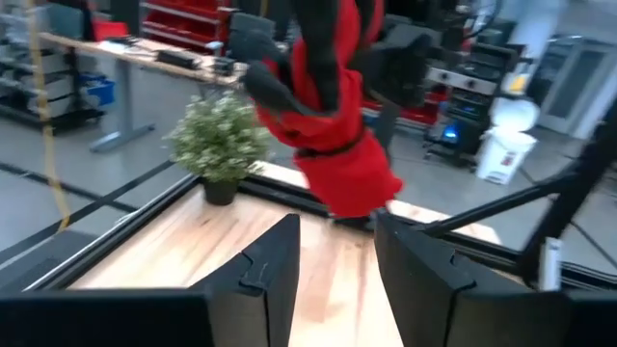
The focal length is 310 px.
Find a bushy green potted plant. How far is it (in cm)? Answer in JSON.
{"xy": [217, 138], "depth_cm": 55.2}
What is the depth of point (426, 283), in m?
0.07
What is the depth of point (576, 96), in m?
4.51
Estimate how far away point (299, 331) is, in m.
0.43
